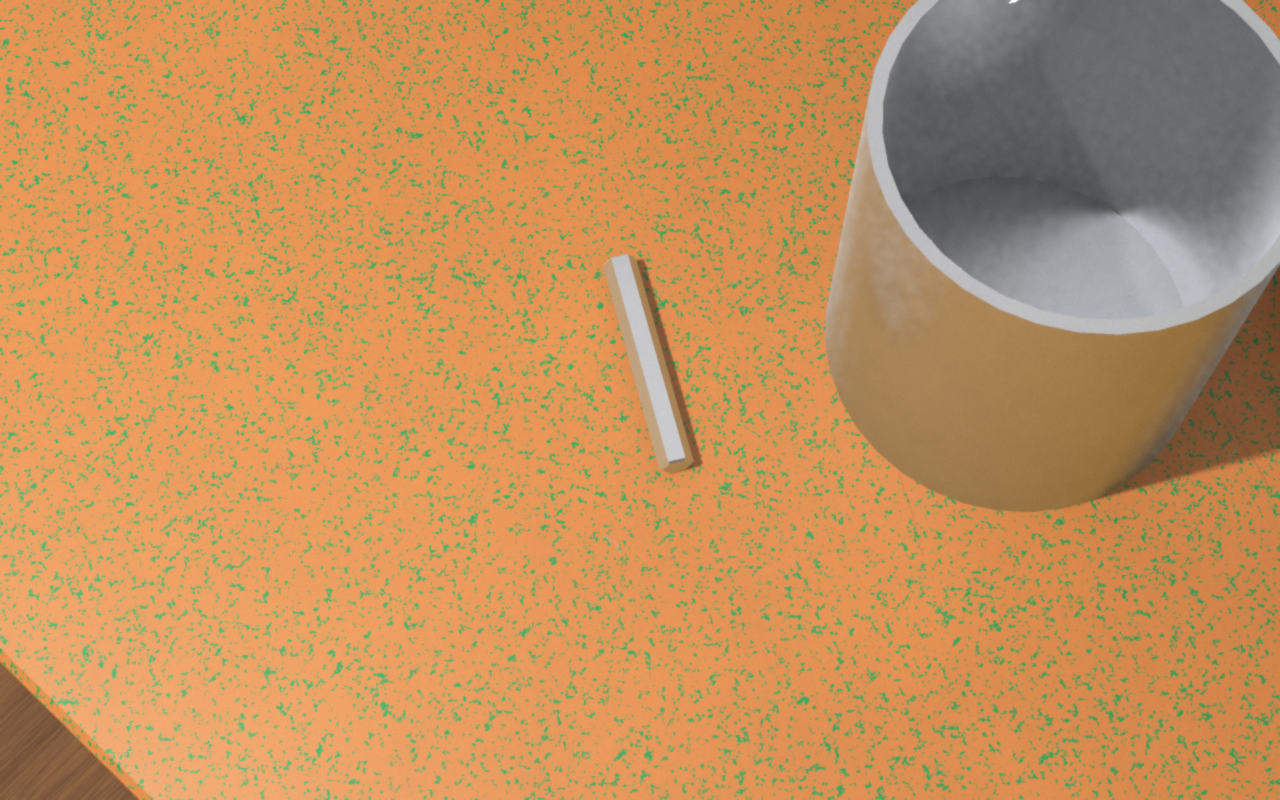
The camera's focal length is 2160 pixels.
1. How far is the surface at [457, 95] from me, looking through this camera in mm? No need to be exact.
532
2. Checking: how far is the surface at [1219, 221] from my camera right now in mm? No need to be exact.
473
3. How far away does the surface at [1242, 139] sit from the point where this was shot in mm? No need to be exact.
450
